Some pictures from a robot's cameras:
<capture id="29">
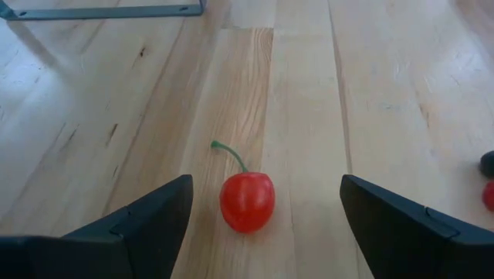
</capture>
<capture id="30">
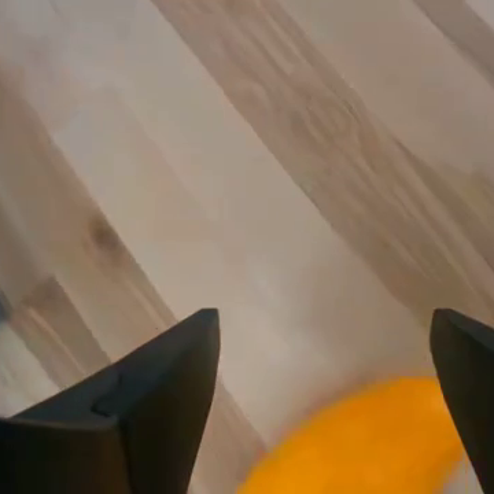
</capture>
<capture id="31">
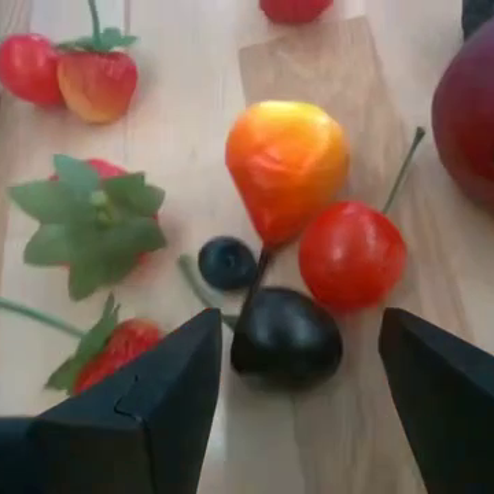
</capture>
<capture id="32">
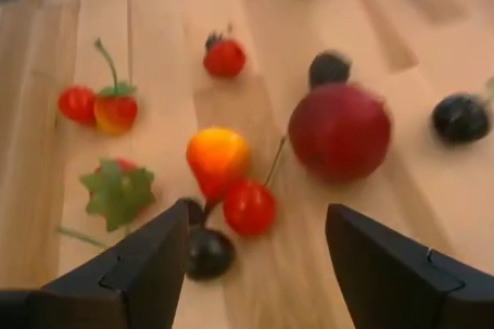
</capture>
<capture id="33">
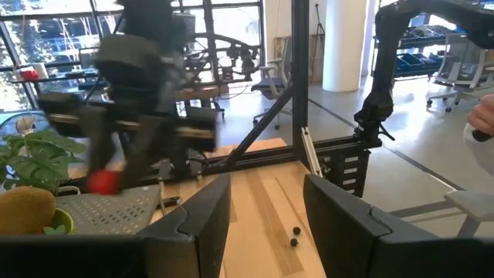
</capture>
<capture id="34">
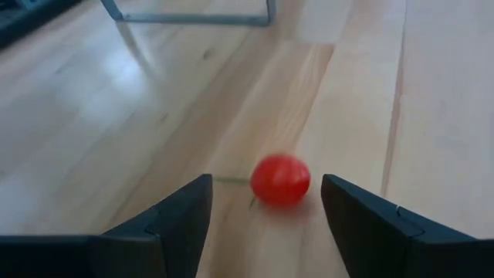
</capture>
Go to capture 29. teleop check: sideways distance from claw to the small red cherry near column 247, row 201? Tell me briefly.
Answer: Best guess: 1.1 cm left.
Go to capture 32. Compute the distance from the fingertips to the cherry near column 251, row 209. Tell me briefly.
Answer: About 5.4 cm from the cherry near column 251, row 209.
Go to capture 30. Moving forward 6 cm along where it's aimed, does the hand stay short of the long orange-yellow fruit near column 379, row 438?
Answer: No.
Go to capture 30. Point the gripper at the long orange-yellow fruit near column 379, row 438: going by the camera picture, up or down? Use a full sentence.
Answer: Shift down, then it points at the long orange-yellow fruit near column 379, row 438.
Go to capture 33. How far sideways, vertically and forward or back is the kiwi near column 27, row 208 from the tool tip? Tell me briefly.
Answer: Move 23.0 cm left, 9.1 cm down and 11.0 cm forward.
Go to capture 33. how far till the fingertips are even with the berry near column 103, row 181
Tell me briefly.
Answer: 9.1 cm forward.
